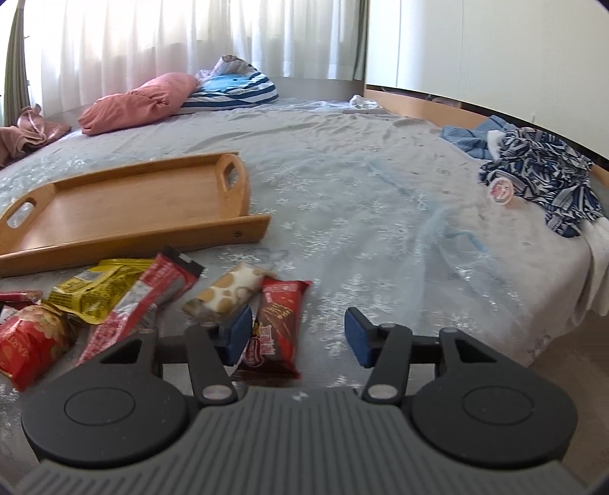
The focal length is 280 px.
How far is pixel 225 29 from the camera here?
4.320ft

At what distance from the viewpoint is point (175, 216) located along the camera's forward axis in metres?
0.297

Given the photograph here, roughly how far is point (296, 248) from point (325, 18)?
185.4cm

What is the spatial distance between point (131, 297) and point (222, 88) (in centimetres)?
135.5

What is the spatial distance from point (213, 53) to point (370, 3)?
1013mm

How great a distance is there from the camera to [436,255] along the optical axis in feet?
0.760

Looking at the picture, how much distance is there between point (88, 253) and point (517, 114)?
1.155 m

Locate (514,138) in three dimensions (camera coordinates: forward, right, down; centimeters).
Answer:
(50.8, 51.3, -25.1)

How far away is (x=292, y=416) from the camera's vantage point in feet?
0.162

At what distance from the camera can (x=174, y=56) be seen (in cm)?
131.9

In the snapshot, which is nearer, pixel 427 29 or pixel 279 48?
pixel 427 29

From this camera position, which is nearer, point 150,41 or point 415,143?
point 415,143

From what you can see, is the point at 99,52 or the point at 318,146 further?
the point at 99,52

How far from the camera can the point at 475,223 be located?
0.317 m

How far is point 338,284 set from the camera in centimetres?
21.2

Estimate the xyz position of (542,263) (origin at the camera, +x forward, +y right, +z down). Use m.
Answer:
(0.235, 0.274, 0.024)

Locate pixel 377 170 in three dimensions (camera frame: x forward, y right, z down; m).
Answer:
(0.456, 0.127, -0.120)

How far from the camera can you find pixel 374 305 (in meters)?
0.190

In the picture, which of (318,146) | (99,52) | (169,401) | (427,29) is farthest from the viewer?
(99,52)

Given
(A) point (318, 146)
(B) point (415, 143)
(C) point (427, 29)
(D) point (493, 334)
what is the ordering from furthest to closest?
(C) point (427, 29)
(B) point (415, 143)
(A) point (318, 146)
(D) point (493, 334)

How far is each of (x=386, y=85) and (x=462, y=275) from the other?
56.92 inches

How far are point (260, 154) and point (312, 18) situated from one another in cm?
152.1

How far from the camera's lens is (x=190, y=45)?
4.270ft
